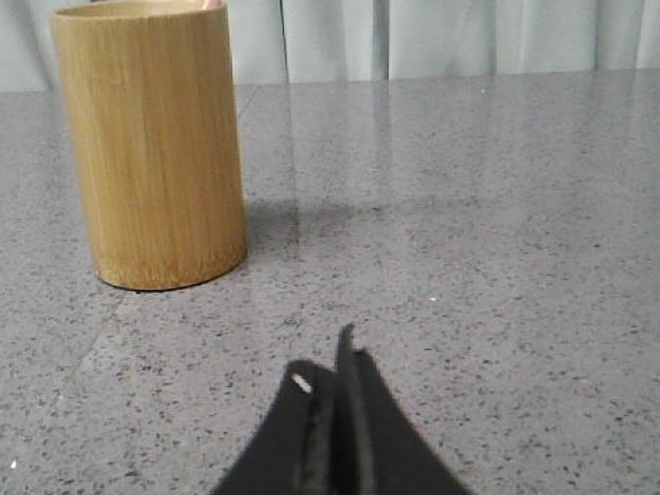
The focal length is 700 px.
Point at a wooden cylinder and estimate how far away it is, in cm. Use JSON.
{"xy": [142, 62], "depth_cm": 30.3}
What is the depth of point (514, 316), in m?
0.31
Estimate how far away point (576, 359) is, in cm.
27.7
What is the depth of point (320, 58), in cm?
75.4
